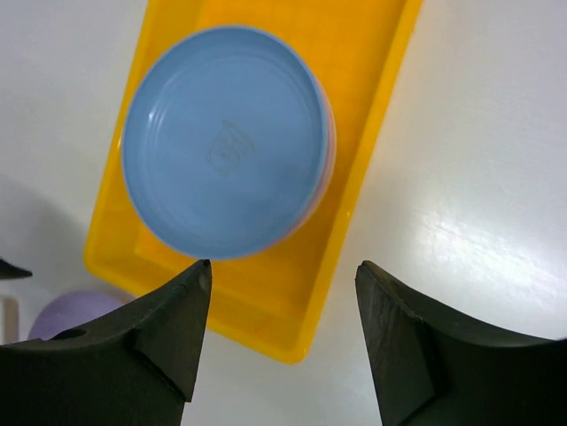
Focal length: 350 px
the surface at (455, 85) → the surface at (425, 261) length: 16.0 cm
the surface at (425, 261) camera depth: 31.8 cm
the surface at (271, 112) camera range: 30.6 cm
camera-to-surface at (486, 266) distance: 30.4 cm
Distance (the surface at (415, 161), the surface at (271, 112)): 13.9 cm
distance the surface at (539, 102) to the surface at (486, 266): 14.6 cm
